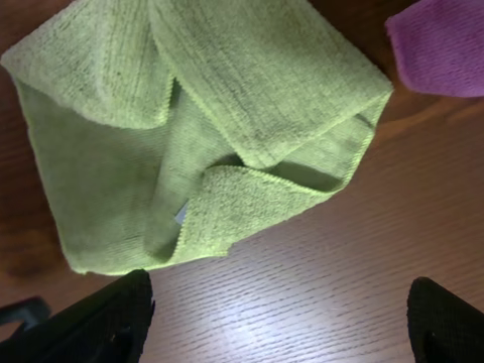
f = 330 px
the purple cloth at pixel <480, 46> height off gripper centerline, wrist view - up 6.5 centimeters
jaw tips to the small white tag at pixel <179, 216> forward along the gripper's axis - 11.8 centimeters
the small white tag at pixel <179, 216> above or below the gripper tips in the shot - above
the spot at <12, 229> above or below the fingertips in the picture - above
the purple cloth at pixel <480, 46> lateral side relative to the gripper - right
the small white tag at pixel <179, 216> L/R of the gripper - left
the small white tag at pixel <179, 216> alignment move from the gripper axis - left 6.7 centimeters, then down 4.2 centimeters
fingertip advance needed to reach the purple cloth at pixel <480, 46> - 10.1 centimeters
